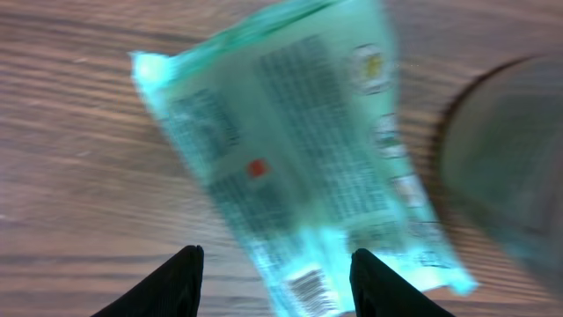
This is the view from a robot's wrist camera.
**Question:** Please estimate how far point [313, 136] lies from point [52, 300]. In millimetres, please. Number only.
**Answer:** 158

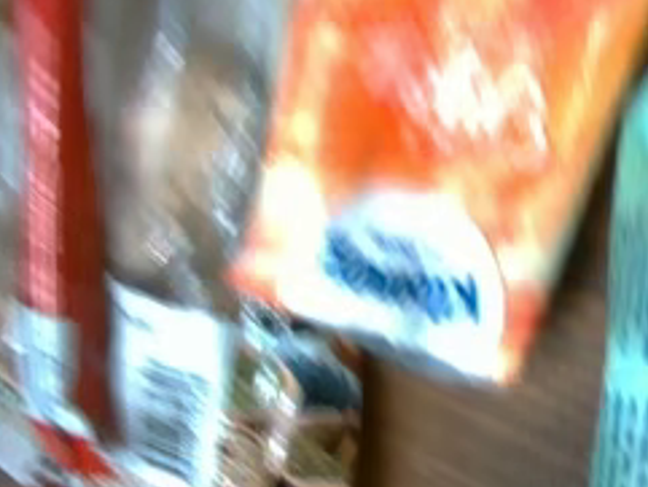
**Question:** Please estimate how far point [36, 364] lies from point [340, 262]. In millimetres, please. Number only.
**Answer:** 71

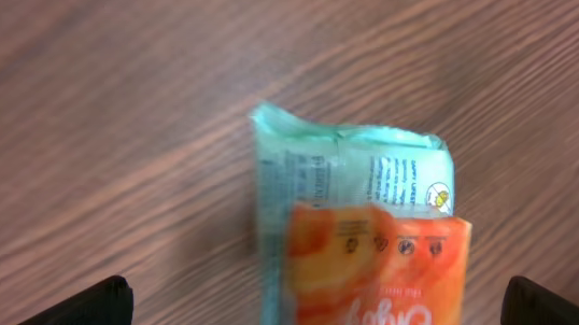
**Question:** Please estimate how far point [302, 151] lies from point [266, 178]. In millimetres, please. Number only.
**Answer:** 17

